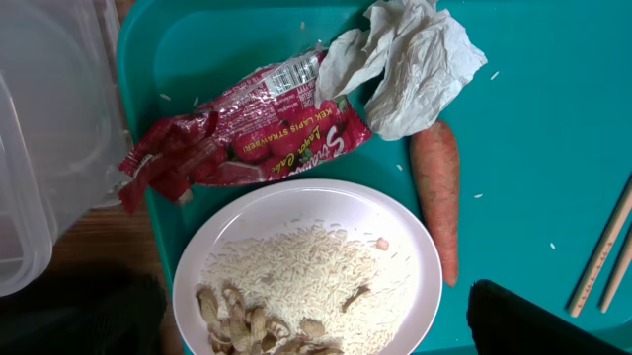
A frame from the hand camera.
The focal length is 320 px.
Operator: Copying the photo's arrangement of the carrot and the red wrapper onto a shelf, which side would the carrot occupy, left or right?
Robot: Right.
Operator: If you index the photo as a matrix with rows counted from the top, does the carrot sit in an earlier row than the white tissue?
Robot: No.
Operator: If pixels are streamed from the bottom row upward, does the white tissue arrive after the carrot?
Robot: Yes.
Operator: If this image were rotated a full 360 degrees, on which side of the red wrapper would the carrot be, right or left?
Robot: Right.
Operator: If this photo were flipped top-to-bottom, on which side would the white tissue appear, right or left?
Robot: Right.
Operator: Would the white tissue be right of centre in a horizontally flipped copy of this image?
Robot: No.
